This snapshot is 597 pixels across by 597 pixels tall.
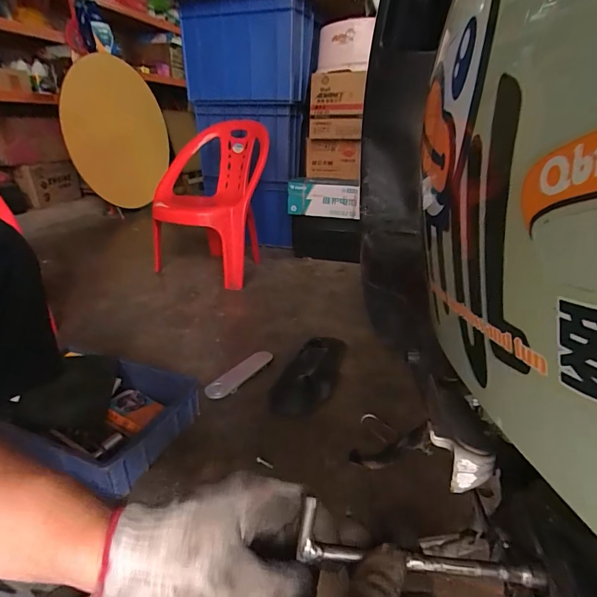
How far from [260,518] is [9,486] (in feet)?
0.489

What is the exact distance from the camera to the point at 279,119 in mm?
1636

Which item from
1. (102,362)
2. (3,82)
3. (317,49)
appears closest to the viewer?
(102,362)

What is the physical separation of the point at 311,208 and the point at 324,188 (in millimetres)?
113

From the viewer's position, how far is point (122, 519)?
230mm

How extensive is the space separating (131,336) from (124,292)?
368 mm

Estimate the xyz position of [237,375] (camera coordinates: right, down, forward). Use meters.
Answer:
(-0.142, 0.178, 0.892)

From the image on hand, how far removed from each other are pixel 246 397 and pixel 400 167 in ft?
2.117

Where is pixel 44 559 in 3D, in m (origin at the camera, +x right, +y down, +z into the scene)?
(-0.143, 0.147, 0.217)

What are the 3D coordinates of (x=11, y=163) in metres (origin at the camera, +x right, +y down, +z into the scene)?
(-1.670, -0.782, 2.238)

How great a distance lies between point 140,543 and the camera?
220mm

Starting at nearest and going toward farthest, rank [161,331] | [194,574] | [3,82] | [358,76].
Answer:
[194,574]
[161,331]
[358,76]
[3,82]

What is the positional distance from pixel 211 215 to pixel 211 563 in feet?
4.064

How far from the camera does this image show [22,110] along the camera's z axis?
217.3 centimetres

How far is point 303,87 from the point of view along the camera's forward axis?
1636 mm

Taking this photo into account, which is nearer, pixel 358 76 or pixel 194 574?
pixel 194 574

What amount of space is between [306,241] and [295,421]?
1127mm

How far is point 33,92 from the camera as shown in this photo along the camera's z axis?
2210 millimetres

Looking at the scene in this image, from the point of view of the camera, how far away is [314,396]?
81.3 cm

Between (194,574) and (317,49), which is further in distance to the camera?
(317,49)

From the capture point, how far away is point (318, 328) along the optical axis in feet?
3.774

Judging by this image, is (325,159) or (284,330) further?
(325,159)

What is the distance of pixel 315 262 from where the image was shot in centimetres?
174.1
